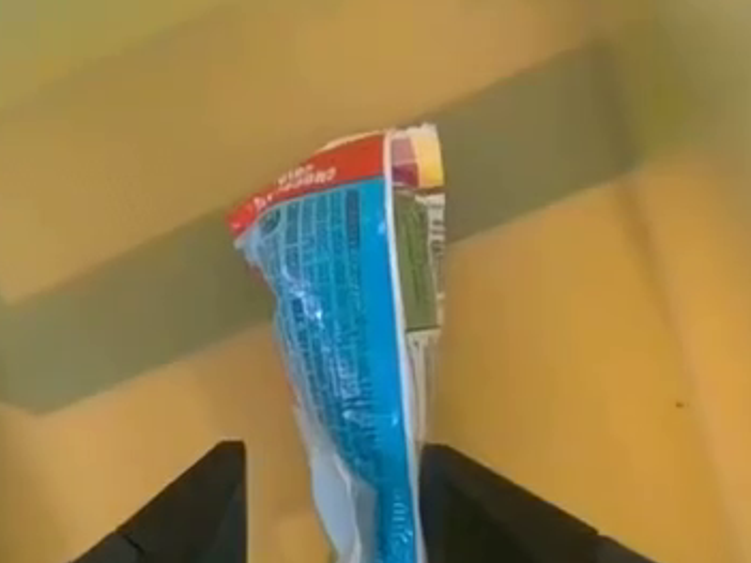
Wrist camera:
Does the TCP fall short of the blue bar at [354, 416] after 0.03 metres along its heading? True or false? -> False
